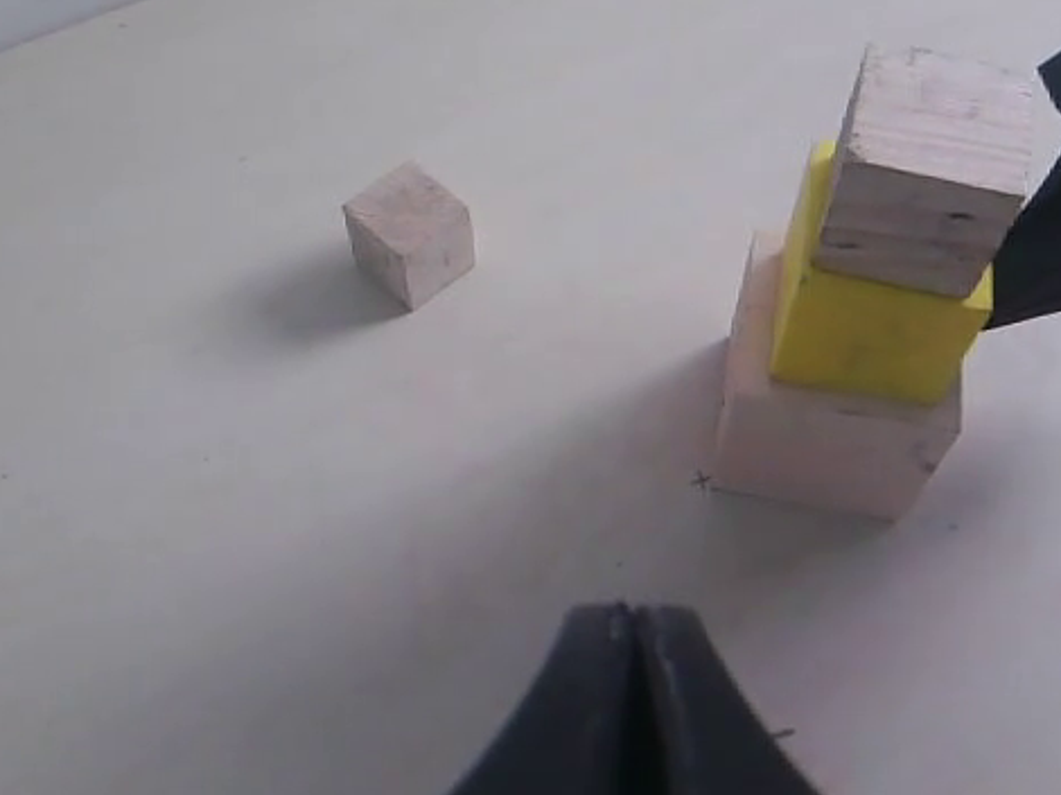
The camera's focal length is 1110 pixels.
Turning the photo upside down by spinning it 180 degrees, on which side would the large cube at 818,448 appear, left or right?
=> left
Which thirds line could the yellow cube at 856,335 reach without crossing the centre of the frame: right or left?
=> right
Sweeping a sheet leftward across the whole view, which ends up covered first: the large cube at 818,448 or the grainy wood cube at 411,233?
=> the large cube
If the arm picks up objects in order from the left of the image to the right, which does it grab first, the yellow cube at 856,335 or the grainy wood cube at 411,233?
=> the grainy wood cube
